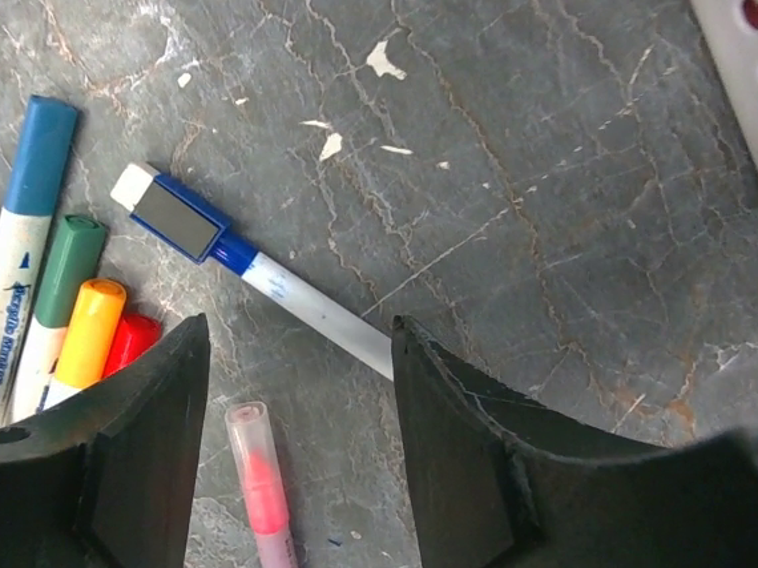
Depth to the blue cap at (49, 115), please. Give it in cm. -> Approximately 14.5 cm.
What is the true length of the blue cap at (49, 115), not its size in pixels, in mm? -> Maybe 31 mm.
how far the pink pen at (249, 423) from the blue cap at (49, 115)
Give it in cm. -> Roughly 9.9 cm in a straight line.
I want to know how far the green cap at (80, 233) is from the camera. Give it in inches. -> 6.0 in.
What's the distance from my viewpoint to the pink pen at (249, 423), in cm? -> Depth: 16.5 cm.
